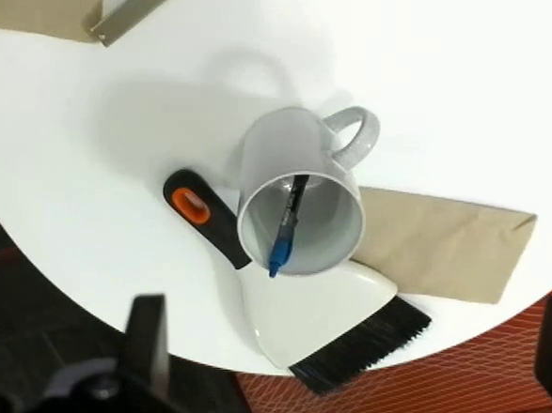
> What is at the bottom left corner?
a black gripper finger
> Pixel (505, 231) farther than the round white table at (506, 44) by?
9.1 centimetres.
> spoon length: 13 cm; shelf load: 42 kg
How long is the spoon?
13 cm
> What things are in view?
mug, marker, brush, brown paper, white table, gripper
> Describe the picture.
A light grey mug with a blue-tipped marker in it sits on a round white table, along with a black-bristled brush and pieces of brown paper.
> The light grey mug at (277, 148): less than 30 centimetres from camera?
No.
